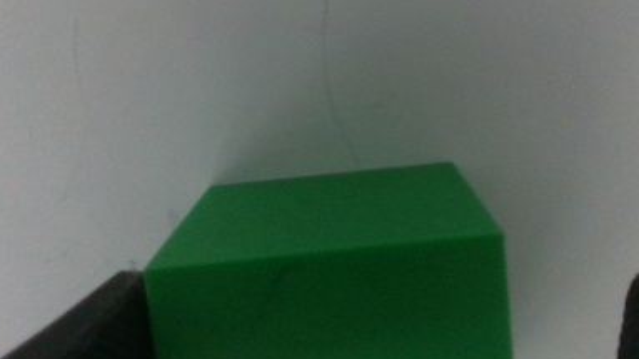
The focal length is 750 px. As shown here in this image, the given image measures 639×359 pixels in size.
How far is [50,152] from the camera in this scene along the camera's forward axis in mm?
146

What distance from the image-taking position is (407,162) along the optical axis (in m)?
0.14

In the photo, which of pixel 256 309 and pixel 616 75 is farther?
pixel 616 75

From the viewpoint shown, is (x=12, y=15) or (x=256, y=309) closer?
(x=256, y=309)

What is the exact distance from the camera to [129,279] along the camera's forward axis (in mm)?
118

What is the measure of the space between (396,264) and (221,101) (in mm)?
57

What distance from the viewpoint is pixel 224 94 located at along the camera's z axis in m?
0.14

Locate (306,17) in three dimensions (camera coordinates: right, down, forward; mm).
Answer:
(-3, -30, 140)

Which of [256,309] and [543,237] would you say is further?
[543,237]

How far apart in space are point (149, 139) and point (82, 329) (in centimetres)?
5.3

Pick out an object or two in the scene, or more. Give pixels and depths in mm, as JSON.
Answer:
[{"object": "green cube", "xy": [332, 298], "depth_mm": 102}]

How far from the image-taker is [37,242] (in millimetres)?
150

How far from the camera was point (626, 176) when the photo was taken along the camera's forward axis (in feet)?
0.47

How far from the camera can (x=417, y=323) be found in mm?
103

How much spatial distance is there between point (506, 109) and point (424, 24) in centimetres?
2.2

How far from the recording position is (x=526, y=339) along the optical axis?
0.15 meters

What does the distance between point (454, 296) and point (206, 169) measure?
6.2 centimetres

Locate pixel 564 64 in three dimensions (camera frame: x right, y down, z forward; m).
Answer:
(0.046, -0.022, 0.140)
